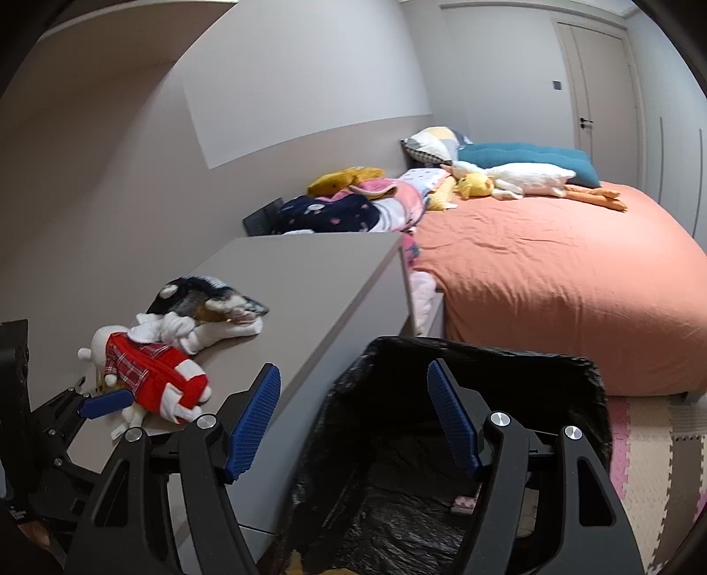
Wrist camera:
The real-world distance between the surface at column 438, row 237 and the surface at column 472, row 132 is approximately 83in.
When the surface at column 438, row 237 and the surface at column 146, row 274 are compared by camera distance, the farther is the surface at column 438, row 237.
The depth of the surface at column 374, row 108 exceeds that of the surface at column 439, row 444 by 35in.
